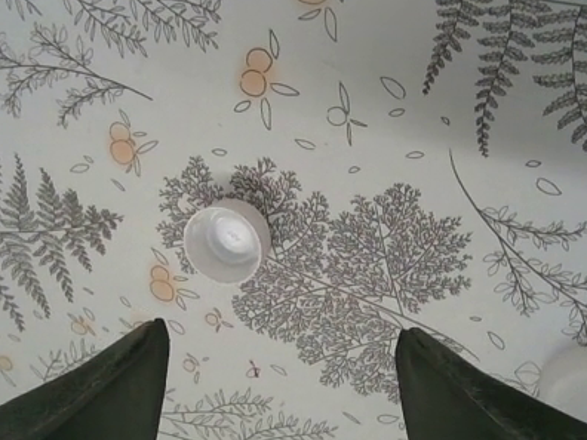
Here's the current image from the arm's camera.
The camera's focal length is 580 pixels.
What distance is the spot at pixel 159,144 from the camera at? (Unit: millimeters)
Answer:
224
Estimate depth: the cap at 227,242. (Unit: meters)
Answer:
0.223
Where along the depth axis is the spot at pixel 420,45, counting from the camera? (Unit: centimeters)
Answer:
18.7
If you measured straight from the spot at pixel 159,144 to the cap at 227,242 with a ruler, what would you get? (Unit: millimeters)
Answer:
45
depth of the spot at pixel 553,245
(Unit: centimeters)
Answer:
19.5
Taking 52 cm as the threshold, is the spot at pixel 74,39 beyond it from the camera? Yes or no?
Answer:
No
